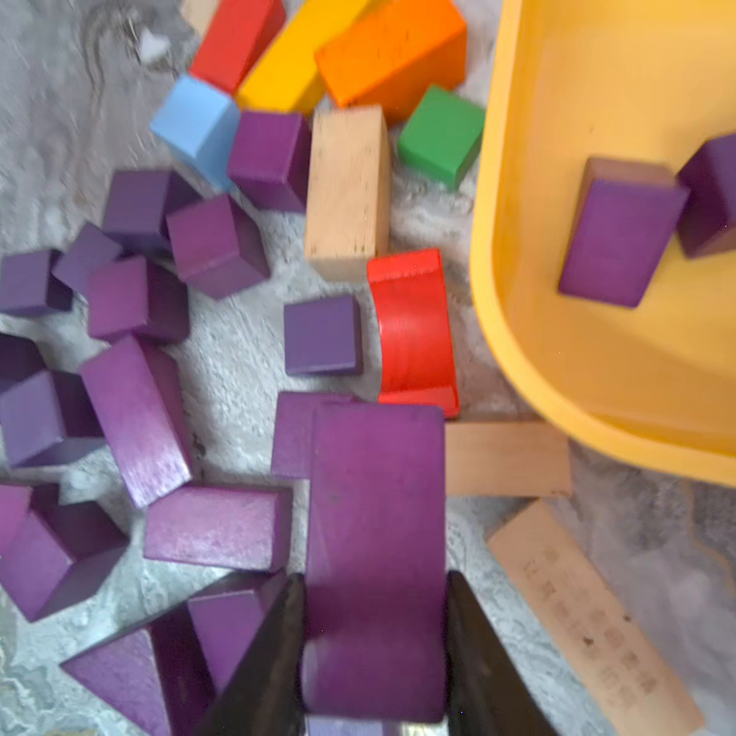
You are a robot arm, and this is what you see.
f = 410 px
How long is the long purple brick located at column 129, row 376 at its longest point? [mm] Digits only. 64
